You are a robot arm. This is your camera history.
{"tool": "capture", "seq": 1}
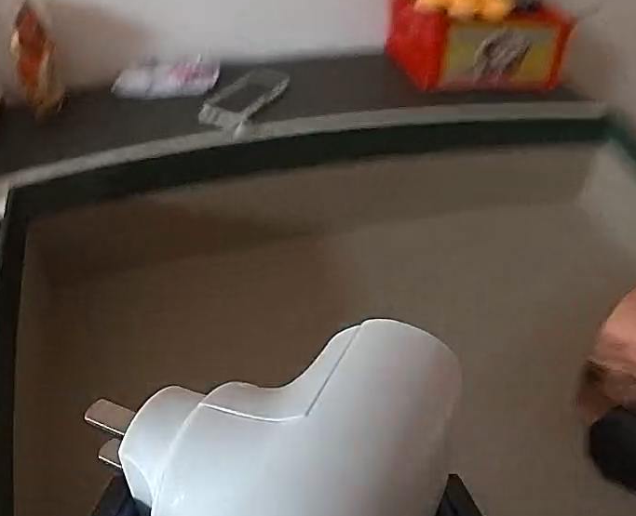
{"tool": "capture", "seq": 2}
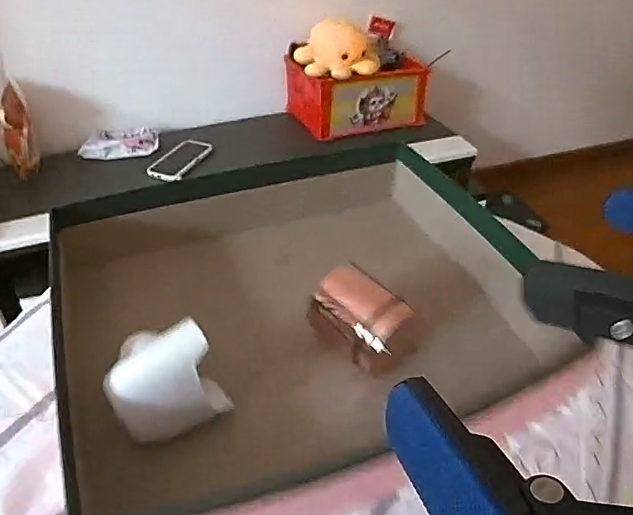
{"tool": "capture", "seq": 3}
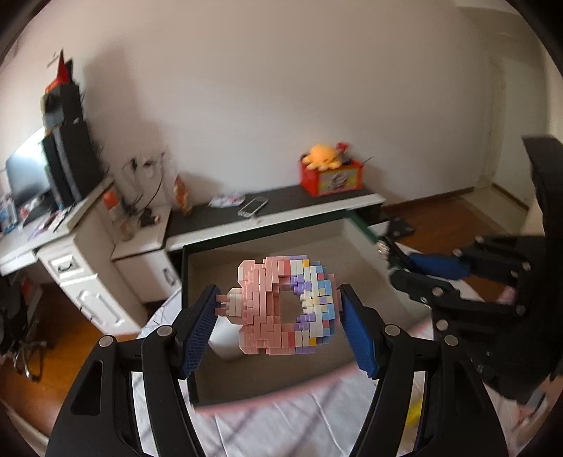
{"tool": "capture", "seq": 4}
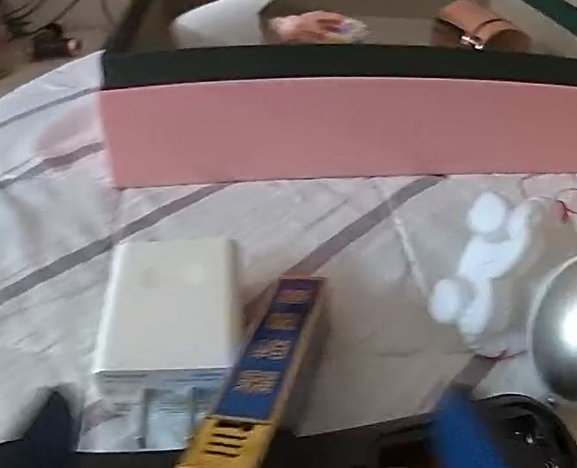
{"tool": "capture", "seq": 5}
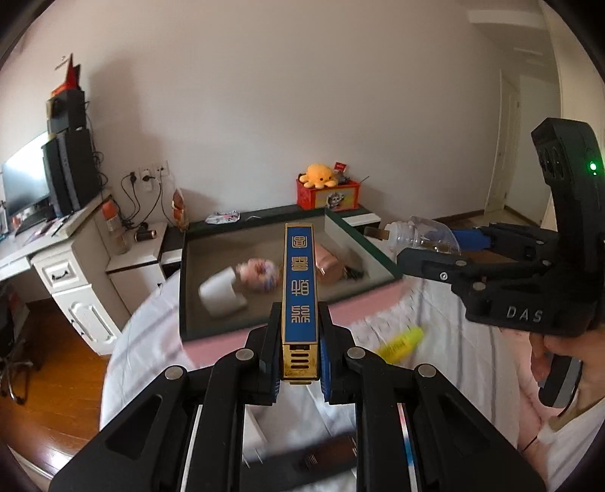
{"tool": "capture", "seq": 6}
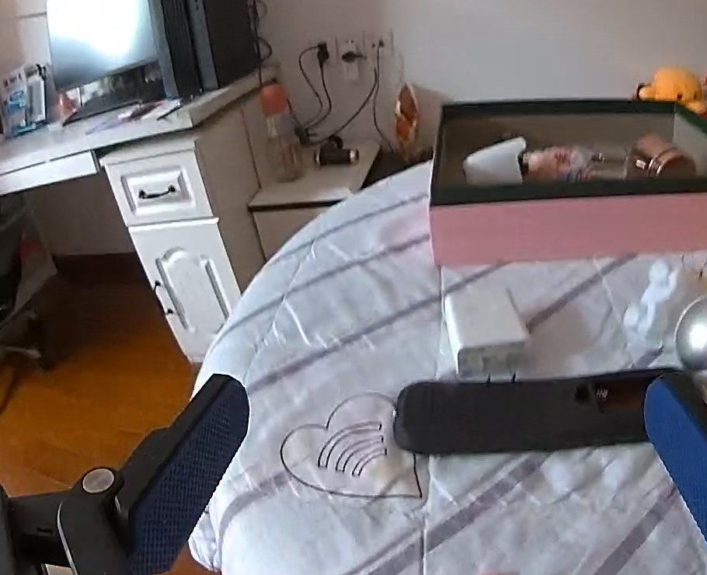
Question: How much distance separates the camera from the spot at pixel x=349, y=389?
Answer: 24.7 cm

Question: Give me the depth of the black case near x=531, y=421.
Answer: 19.6 cm

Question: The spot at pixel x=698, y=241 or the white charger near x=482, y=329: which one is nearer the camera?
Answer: The white charger near x=482, y=329

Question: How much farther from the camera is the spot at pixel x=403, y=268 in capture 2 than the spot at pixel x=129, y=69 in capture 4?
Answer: 17.4 cm

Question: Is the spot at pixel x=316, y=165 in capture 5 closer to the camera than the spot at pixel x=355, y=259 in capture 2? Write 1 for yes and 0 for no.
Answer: 0

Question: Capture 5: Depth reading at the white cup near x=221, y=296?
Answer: 27.2 cm

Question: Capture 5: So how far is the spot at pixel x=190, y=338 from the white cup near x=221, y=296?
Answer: 7.7 cm

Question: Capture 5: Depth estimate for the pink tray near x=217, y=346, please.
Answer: 21.8 cm

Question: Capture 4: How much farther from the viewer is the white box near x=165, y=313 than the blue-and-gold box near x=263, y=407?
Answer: 2.6 cm

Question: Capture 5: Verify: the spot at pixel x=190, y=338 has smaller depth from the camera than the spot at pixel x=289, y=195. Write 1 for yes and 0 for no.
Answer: 1

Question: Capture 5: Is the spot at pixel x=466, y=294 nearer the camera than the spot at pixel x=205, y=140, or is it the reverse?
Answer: The spot at pixel x=466, y=294

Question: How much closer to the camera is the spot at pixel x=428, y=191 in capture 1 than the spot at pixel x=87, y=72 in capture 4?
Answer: 6.4 cm

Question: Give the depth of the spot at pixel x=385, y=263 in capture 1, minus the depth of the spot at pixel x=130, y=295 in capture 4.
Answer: 9.9 cm

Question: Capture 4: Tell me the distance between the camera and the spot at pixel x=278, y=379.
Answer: 12.3 cm

